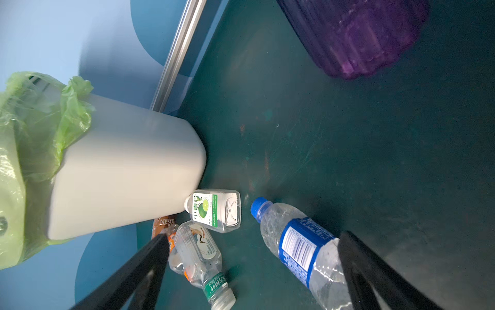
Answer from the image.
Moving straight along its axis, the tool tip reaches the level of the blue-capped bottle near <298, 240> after 56 mm.
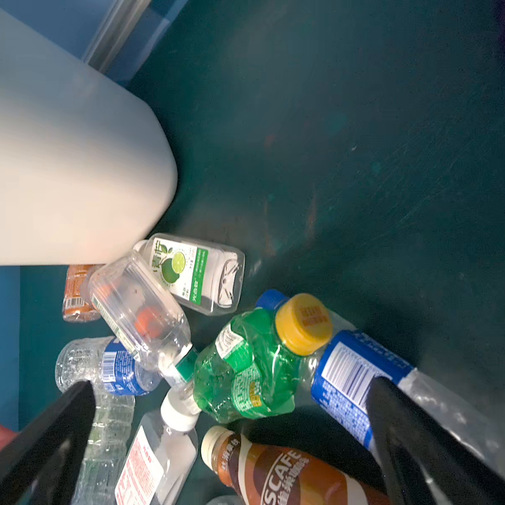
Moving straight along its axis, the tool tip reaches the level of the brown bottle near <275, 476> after 44 mm.
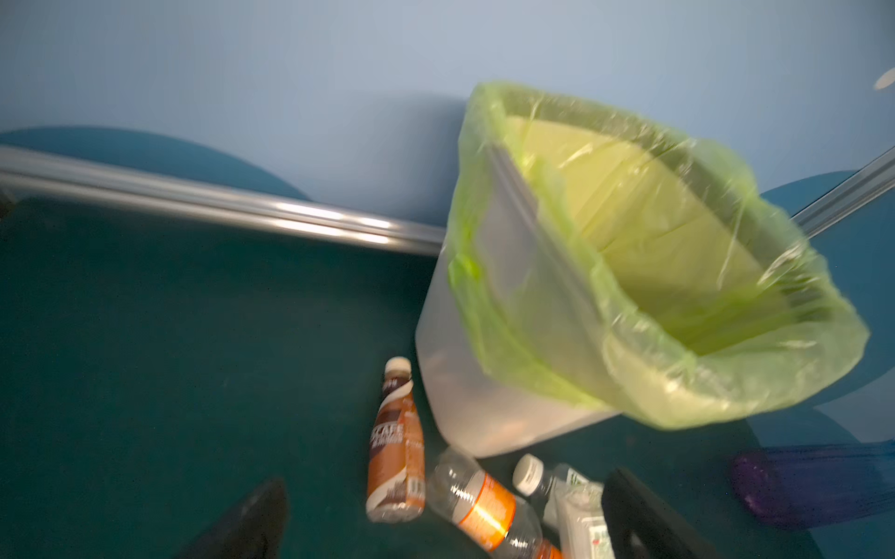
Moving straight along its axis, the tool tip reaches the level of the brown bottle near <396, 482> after 129 mm.
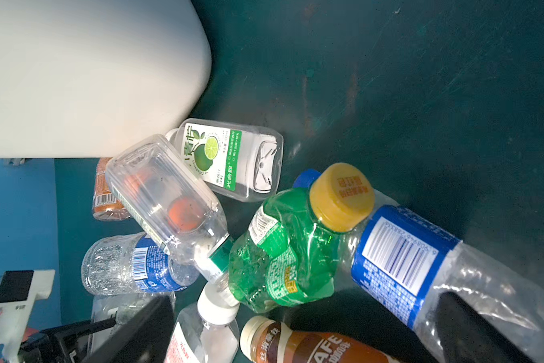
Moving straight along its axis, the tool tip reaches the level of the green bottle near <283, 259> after 71 mm.
